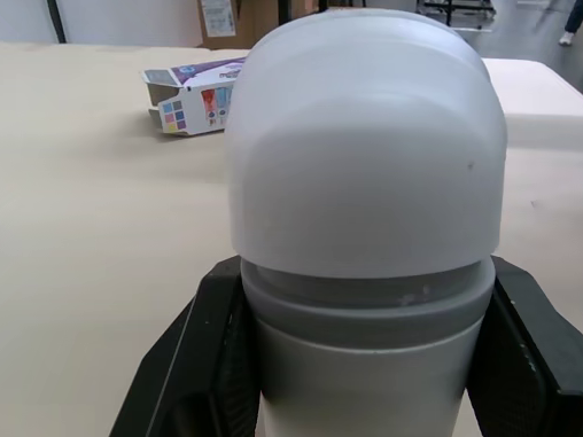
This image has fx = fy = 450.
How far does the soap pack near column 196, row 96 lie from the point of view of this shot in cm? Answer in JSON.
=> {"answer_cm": 29.5}
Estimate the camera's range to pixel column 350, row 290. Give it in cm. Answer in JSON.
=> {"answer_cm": 6.2}
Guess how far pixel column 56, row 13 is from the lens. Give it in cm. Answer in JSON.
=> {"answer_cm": 99.6}
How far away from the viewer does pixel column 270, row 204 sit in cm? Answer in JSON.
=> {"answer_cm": 6.2}
